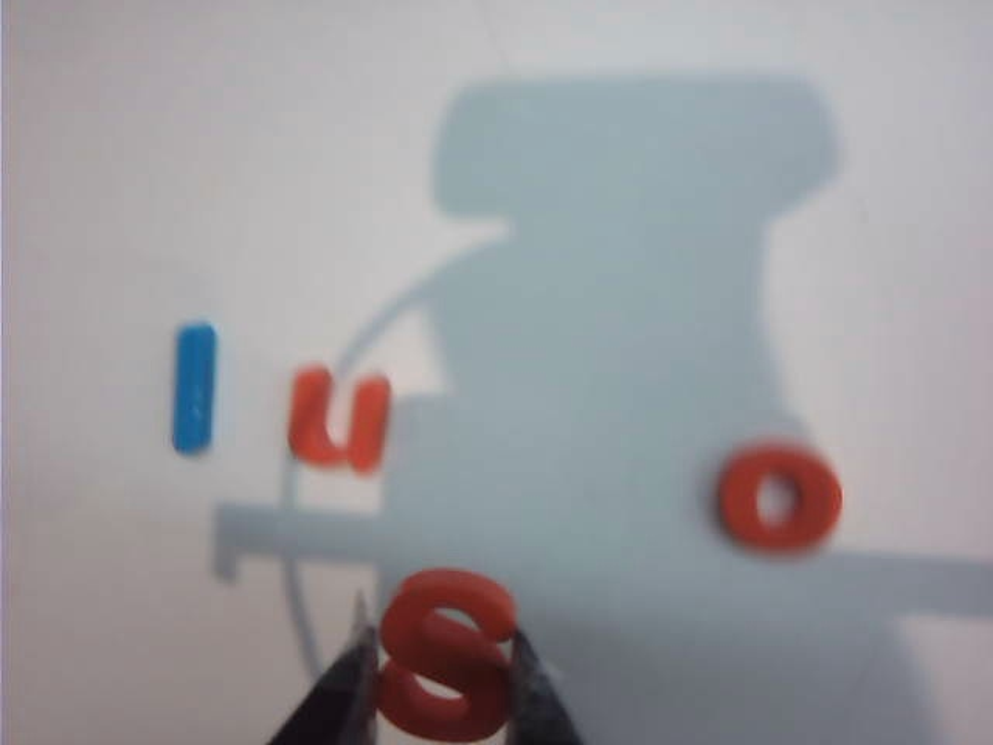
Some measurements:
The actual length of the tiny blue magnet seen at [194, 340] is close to 3.0 cm.
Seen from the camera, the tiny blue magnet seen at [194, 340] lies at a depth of 16.4 cm.
